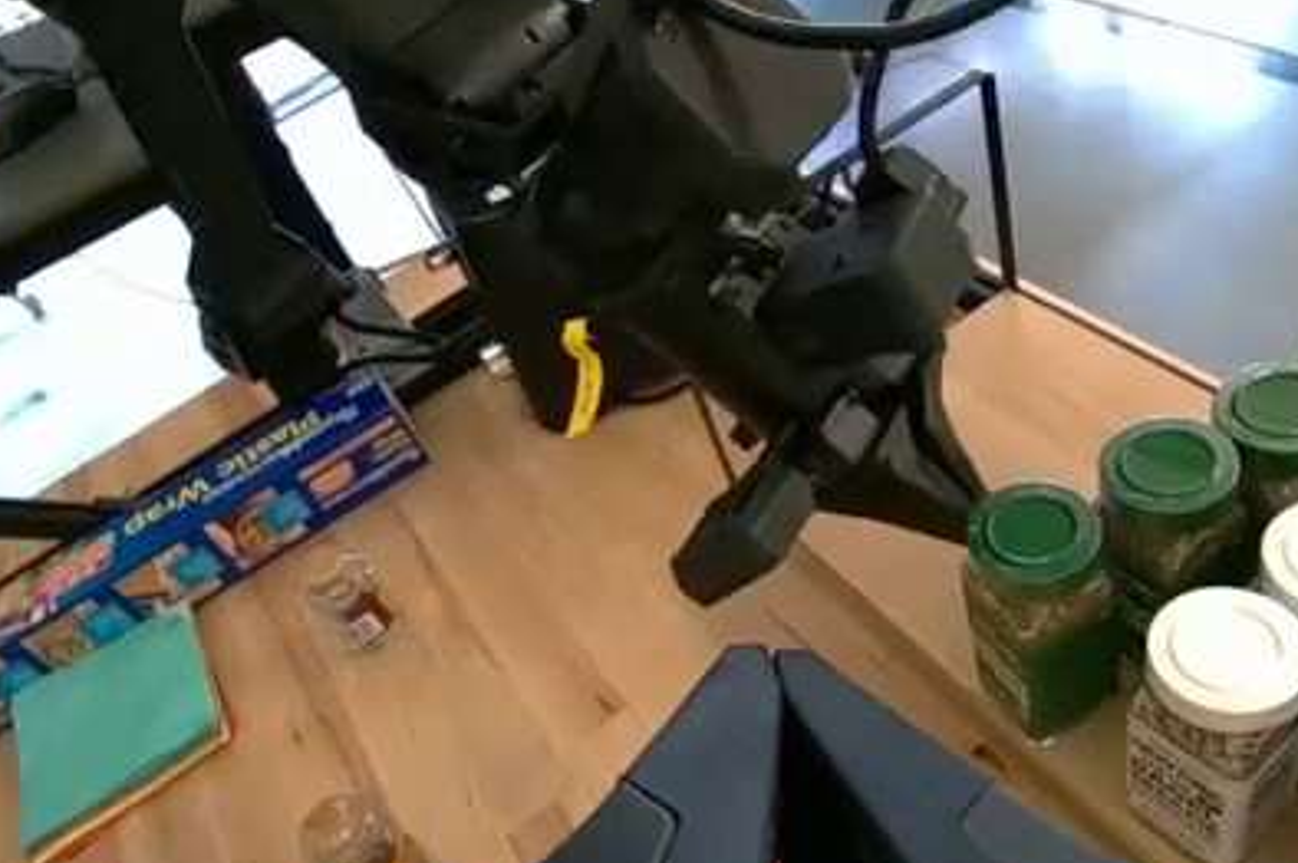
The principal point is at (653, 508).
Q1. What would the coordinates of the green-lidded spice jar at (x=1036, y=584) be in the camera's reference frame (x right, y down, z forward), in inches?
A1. (4.8, 1.0, 13.9)

